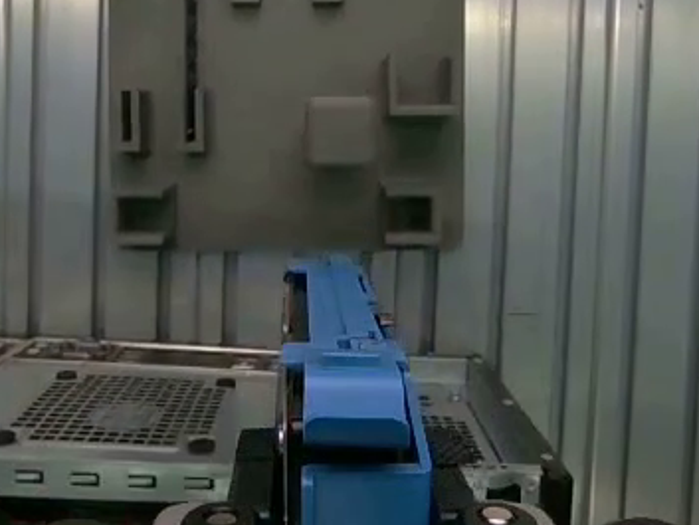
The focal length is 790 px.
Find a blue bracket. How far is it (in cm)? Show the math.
Position in the image: (367, 460)
Edges: (303, 449), (425, 439)
Apparent span = sqrt((425 - 303)^2 + (449 - 439)^2) = 122 px
Actual span ≈ 2.1 cm
Depth = focal length * actual span / apparent span = 790 * 2.1 / 122 = 13.6 cm
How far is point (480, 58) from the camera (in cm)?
46.3
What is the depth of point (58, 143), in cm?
47.3
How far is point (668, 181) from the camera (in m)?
0.462
